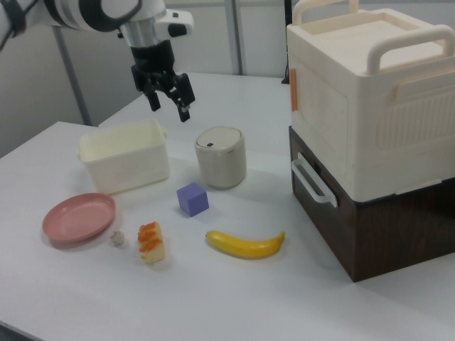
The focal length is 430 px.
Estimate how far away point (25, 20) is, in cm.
68.6
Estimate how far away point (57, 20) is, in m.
0.709
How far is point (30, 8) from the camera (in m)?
0.690
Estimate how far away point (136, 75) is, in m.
0.887
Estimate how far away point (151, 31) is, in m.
0.757
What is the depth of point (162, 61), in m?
0.801
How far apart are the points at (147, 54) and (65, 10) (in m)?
0.161
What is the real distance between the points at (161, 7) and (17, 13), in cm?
23.2
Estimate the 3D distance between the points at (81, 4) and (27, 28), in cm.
11.9
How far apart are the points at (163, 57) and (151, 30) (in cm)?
5.8
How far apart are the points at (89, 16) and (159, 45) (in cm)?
16.3
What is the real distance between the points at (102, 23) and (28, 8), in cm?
12.7
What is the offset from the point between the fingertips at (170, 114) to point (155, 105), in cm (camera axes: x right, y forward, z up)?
-3.6, 1.7, 2.1
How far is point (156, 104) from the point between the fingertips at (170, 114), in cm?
4.5
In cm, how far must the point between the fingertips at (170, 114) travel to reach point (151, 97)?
5.4
